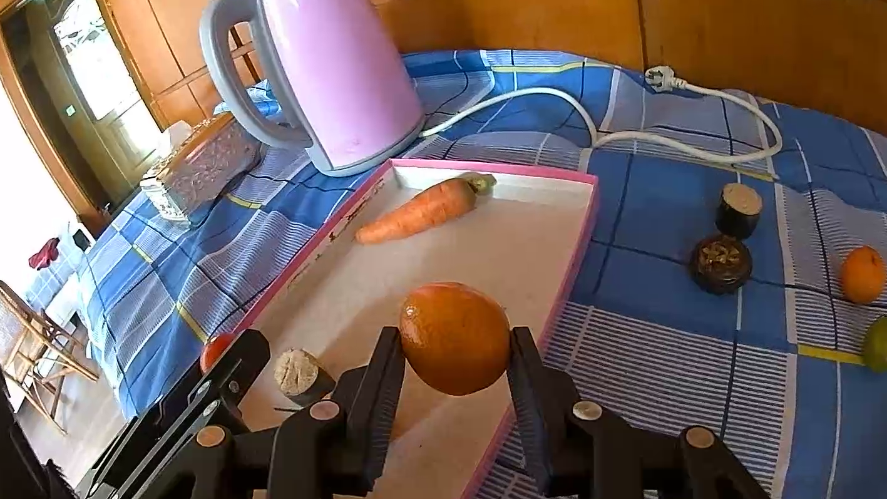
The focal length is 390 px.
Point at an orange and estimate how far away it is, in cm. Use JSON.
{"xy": [454, 332], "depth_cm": 10.6}
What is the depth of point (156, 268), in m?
0.41
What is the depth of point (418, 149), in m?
0.39
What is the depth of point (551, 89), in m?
0.41
